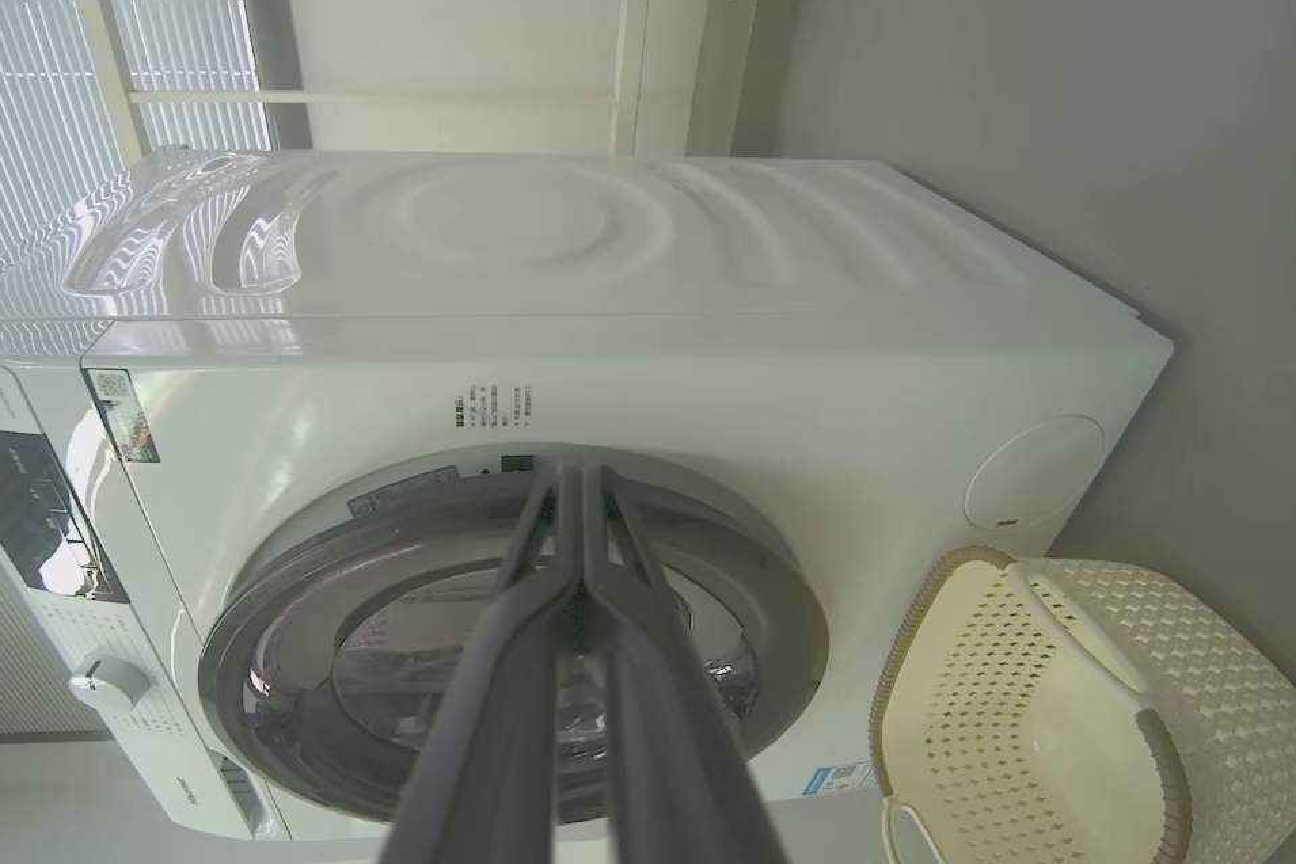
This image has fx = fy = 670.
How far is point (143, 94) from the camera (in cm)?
115.6
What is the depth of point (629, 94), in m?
1.20
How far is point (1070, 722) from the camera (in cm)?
55.7
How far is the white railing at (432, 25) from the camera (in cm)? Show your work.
Real size ≈ 92.8 cm
Endpoints: (83, 25), (646, 25)
Size in the image = 646 − 83 = 563 px
Depth = focal length × real size ÷ size in the image = 670 × 92.8 ÷ 563 = 110.4 cm
